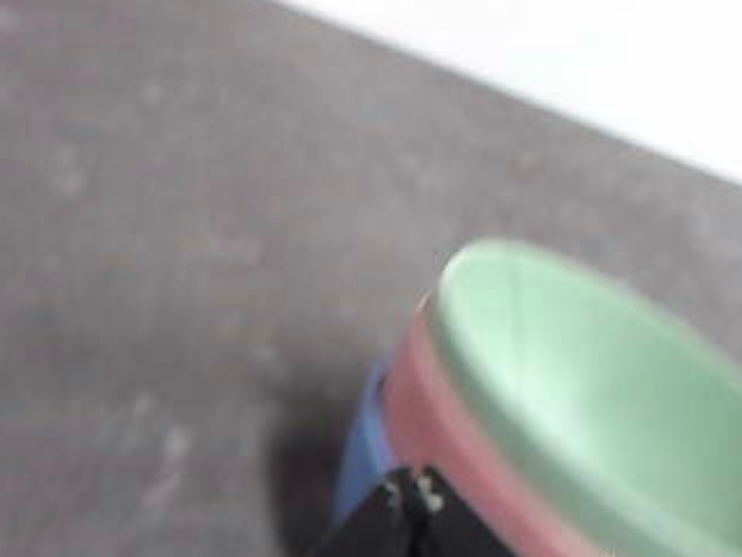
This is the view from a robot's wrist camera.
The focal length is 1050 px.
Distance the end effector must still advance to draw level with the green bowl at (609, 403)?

242 millimetres more.

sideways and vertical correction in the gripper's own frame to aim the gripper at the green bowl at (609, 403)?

It's 74 millimetres right and 107 millimetres down.

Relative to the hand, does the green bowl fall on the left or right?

Easy: right.

